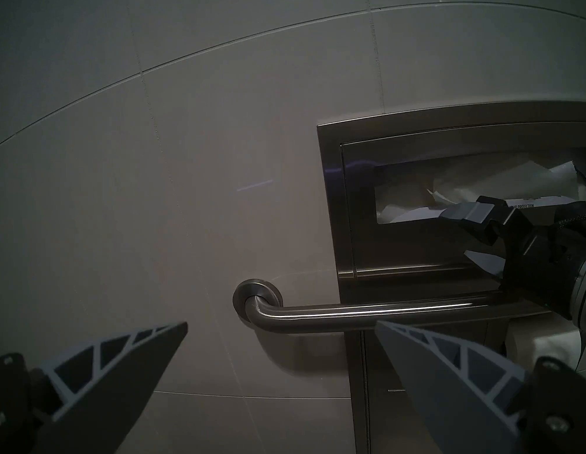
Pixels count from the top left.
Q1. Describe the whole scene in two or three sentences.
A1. A dim view shows a wall of large pale tiles with a recessed metal panel on the right, which has crumpled white paper in its opening. A curved metal bar is fixed to the wall and runs across the front of the panel. Two pointed gripper fingers reach in from the bottom of the picture, and another dark mechanical gripper is at the right edge.

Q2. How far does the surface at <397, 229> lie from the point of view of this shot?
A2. 0.382 m

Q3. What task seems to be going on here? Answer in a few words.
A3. Possibly handling paper at a wall dispenser

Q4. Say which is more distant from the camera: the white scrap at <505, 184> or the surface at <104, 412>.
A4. the white scrap at <505, 184>

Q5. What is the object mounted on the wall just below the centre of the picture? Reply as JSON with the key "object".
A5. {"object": "metal grab bar"}

